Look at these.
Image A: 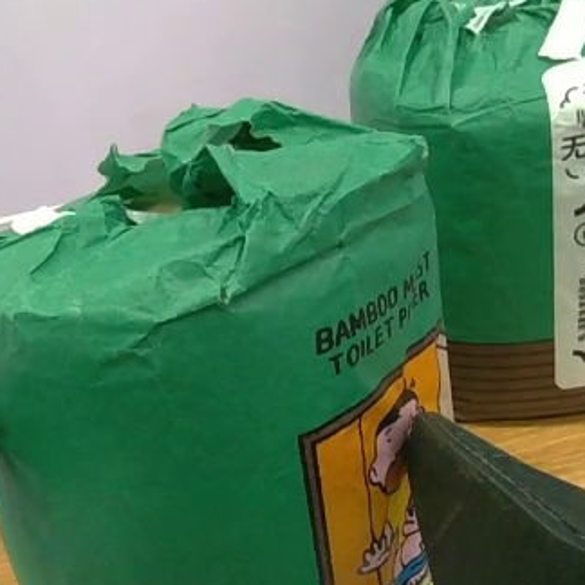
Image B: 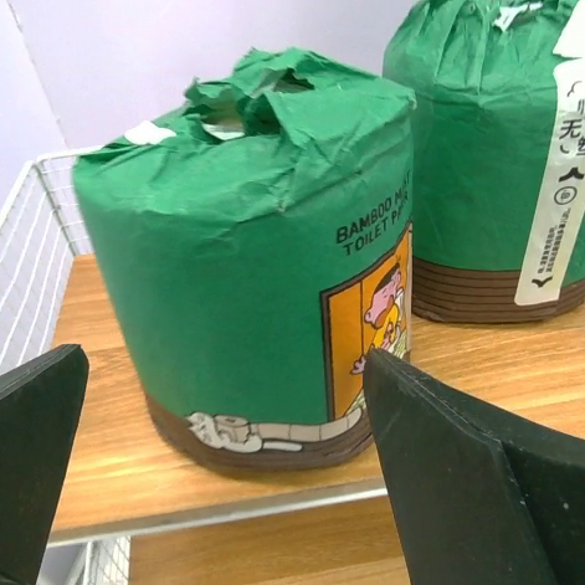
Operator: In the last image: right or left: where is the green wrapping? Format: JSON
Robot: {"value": "right"}
